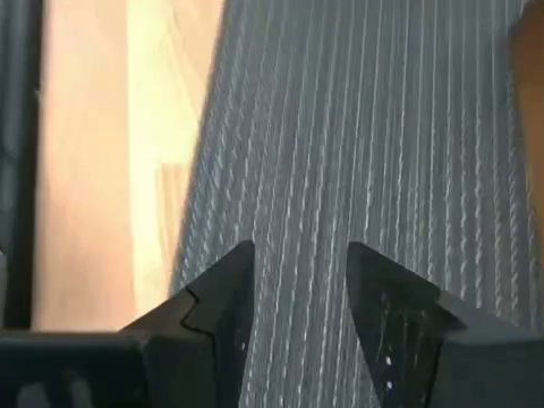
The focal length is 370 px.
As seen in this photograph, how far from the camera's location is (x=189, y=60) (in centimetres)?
19.7

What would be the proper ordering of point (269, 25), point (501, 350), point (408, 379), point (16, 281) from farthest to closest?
1. point (269, 25)
2. point (16, 281)
3. point (408, 379)
4. point (501, 350)

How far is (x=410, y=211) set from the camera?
0.552ft

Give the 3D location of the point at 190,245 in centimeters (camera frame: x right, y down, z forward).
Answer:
(-3.7, 1.9, 17.0)

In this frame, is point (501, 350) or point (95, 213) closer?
point (501, 350)

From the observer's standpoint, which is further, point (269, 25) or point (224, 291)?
point (269, 25)

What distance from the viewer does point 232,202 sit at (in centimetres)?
17.4

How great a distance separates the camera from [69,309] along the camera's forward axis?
16.6cm

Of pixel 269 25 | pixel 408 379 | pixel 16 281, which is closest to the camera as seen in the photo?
pixel 408 379

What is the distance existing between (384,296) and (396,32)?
0.166 metres

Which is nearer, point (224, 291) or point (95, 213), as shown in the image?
point (224, 291)

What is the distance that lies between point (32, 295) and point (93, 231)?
0.132 feet

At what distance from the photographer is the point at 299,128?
0.183 m

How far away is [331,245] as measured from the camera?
16.5 centimetres

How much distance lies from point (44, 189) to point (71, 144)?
2.7cm

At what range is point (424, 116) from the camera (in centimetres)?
18.1

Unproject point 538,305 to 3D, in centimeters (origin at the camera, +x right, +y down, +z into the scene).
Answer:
(11.2, 4.2, 15.4)

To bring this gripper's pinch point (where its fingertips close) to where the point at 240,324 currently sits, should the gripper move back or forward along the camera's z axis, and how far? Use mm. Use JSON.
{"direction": "back", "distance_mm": 28}

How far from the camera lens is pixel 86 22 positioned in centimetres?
20.9

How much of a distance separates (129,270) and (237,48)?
0.127 m

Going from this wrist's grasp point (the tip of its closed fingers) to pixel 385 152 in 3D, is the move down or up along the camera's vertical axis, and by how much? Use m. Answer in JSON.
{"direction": "up", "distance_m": 0.043}

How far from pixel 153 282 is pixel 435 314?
0.133 metres

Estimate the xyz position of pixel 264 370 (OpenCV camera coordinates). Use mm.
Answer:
(-3, 68, 152)

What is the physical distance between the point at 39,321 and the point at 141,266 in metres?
0.053

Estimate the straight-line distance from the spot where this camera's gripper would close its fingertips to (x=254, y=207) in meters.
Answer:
0.068

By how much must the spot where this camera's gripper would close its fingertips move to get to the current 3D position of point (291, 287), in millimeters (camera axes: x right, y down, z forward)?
(-1, 18, 51)

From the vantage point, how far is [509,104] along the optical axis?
0.181 m
